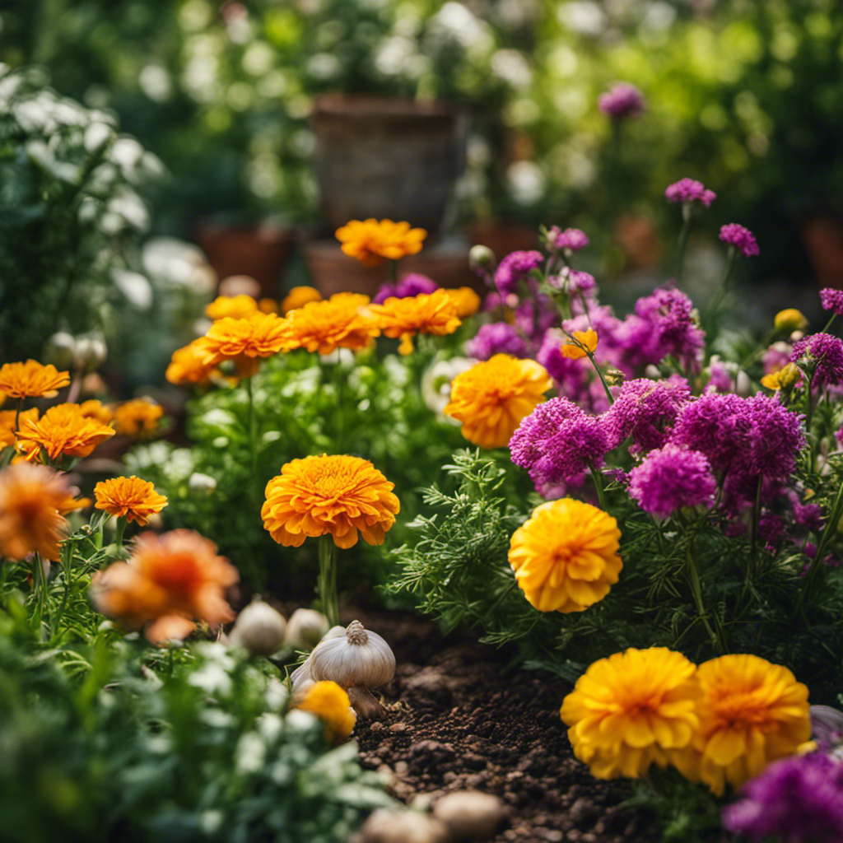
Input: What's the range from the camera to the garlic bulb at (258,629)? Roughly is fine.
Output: 72 cm
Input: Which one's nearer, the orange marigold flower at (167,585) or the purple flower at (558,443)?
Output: the orange marigold flower
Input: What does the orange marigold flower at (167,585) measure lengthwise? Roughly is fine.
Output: 6 cm
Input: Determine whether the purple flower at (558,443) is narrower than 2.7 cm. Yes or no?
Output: no
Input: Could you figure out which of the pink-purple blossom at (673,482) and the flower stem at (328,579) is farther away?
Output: the flower stem
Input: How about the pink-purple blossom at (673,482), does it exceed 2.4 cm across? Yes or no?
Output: yes
